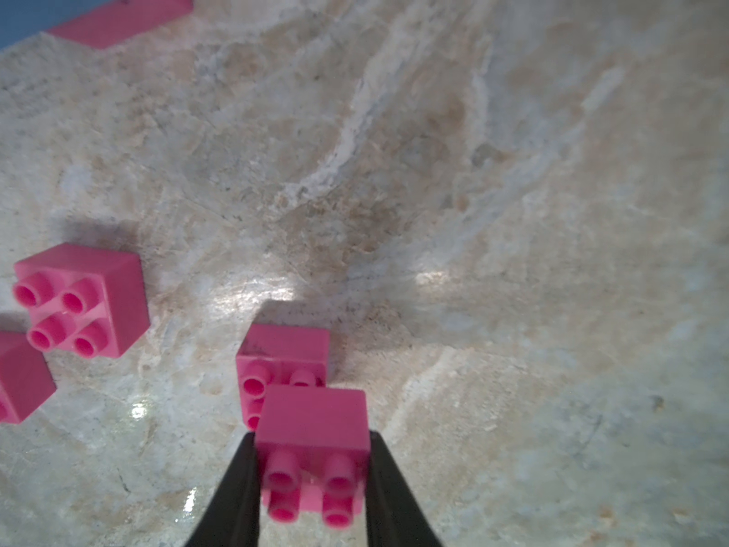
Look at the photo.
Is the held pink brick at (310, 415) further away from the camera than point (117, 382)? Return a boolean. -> False
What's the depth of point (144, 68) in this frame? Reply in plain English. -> Looks like 8.3 centimetres.
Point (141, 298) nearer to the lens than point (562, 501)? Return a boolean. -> True
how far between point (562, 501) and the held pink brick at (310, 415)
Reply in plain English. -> Around 14.0 centimetres, point to point.
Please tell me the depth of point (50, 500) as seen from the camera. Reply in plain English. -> Roughly 16.3 centimetres from the viewpoint.
